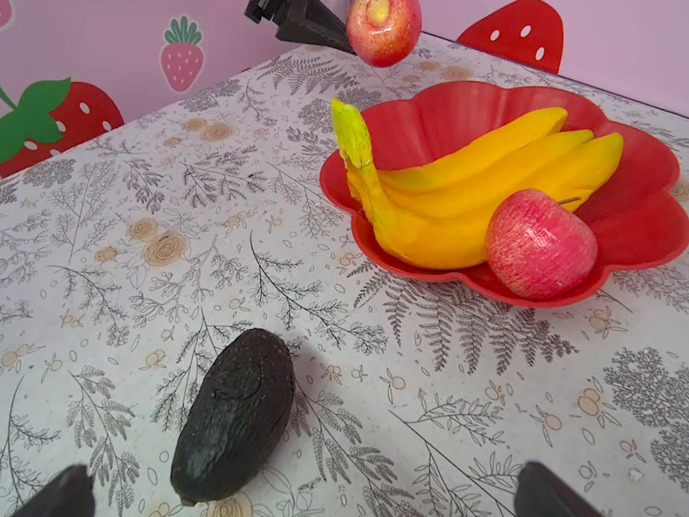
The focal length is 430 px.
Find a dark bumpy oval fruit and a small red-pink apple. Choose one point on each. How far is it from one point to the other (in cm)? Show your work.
Dark bumpy oval fruit: at (241, 408), depth ≈ 22.5 cm
Small red-pink apple: at (540, 242), depth ≈ 24.4 cm
Offset across the image ≈ 18.5 cm
Depth offset = 24.4 - 22.5 = 1.9 cm
Total distance = √(offset across the image² + depth offset²) = √(18.5² + 1.9²) = 18.6 cm
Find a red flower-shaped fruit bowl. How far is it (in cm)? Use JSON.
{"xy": [639, 224], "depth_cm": 29.6}
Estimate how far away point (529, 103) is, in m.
0.394
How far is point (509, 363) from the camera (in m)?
0.276
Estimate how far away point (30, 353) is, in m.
0.328
